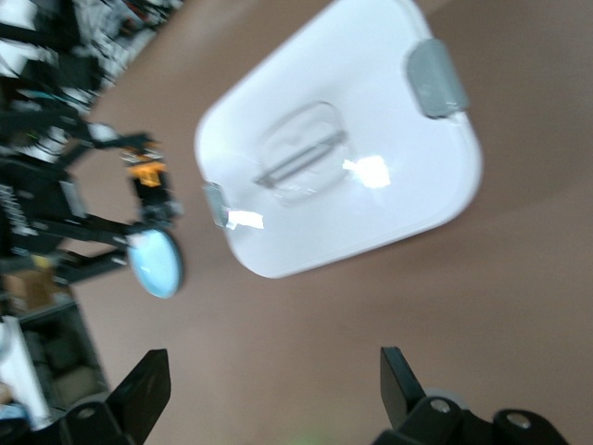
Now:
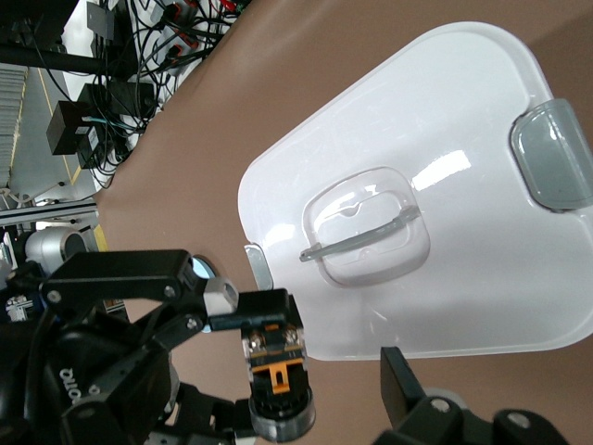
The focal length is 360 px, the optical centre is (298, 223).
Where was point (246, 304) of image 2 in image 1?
moved
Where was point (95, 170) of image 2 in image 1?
[38, 149]
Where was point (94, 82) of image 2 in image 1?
[39, 59]
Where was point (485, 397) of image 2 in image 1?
[406, 305]
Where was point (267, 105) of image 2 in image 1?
[219, 73]
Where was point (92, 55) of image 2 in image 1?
[34, 28]
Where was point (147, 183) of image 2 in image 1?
[98, 157]
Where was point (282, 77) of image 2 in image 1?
[233, 48]
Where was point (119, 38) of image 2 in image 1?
[66, 13]
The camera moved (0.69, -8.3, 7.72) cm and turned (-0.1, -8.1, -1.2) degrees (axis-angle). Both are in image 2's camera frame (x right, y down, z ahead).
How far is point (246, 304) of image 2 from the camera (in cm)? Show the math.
Same point in image 1: it moved, so can't triangulate
Depth ≈ 14.0 cm
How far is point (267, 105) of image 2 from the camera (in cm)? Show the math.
Same point in image 1: (219, 73)
Lens distortion: small
With the camera's turn undone = (219, 73) rotated by (0.1, 8.1, 1.2) degrees = (274, 74)
Parallax in y = 74 - 105 = -31 px
Pixels from centre = 74 - 223 = -149 px
Depth = (focal length * move down - pixels from centre * move ahead) / parallax = (360 * (-8.3) - (-149) * 7.72) / (-31) = (-2988 - (-1150.28)) / (-31) = -1837.72 / (-31) = 59.3 cm
